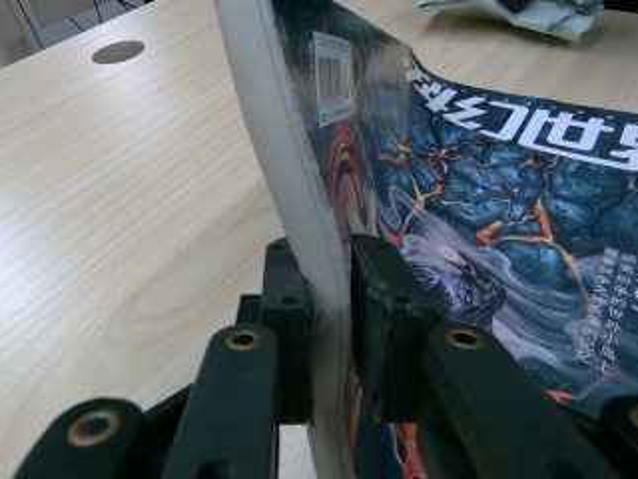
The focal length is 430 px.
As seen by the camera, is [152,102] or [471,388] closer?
[471,388]

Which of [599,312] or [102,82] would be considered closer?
[599,312]

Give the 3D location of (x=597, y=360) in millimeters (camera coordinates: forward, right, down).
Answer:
(146, 91, 39)

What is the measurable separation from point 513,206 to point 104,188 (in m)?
0.225

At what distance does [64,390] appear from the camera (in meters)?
0.167

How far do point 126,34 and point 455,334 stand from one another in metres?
0.471

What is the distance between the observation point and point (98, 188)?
0.835 ft

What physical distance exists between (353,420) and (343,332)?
0.019 metres

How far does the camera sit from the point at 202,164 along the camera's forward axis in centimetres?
26.5

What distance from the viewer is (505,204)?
20.5 cm

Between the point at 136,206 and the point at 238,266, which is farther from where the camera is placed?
the point at 136,206

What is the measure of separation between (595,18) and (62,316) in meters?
0.410

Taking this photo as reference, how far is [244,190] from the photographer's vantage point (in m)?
0.246

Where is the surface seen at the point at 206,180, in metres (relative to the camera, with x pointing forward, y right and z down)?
(0.255, -0.067, -0.035)

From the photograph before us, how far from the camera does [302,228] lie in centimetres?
8.1

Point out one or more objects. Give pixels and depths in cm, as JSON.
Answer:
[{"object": "magazine", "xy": [509, 188], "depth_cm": 21.2}]

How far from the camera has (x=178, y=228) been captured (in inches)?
8.95

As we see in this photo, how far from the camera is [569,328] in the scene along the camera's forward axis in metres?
0.160
